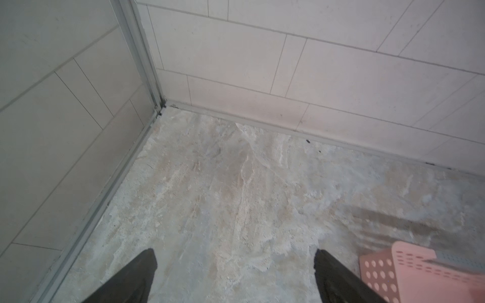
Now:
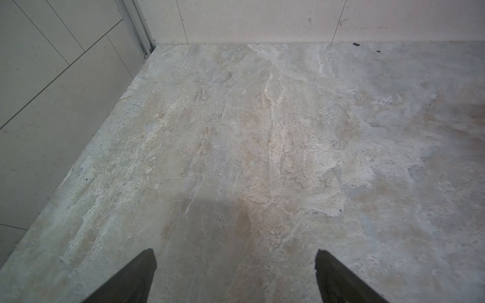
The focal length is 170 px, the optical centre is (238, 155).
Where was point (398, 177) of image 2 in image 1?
[302, 251]
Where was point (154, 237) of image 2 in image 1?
[159, 273]
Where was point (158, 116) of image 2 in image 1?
[165, 179]
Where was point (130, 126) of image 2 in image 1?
[145, 184]
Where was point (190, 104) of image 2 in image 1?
[188, 173]
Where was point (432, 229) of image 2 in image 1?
[309, 284]
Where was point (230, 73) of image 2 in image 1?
[220, 149]
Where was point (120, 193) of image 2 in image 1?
[138, 239]
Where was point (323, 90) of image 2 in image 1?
[278, 178]
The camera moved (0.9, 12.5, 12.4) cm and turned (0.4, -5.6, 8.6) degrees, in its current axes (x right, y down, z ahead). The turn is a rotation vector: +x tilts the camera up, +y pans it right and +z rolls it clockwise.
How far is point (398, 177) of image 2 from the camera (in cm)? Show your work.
Match in image 1: (302, 251)
Lens distortion: small, but non-square pixels can throw off triangulation
Depth by eye ≈ 17.4 cm
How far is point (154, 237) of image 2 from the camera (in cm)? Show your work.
Match in image 1: (159, 273)
Lens distortion: small, but non-square pixels can throw off triangulation
Depth by eye ≈ 16.3 cm
